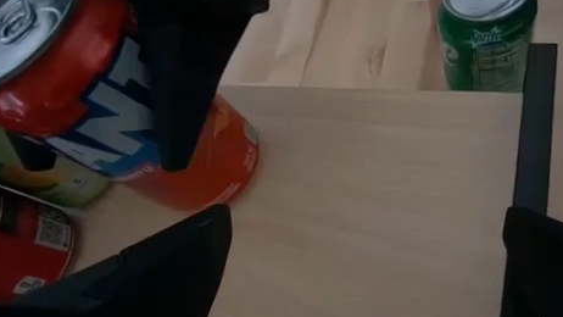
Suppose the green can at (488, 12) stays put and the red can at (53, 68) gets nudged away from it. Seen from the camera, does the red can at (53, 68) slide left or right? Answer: left
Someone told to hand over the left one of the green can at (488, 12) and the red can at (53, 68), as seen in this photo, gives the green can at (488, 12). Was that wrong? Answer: yes
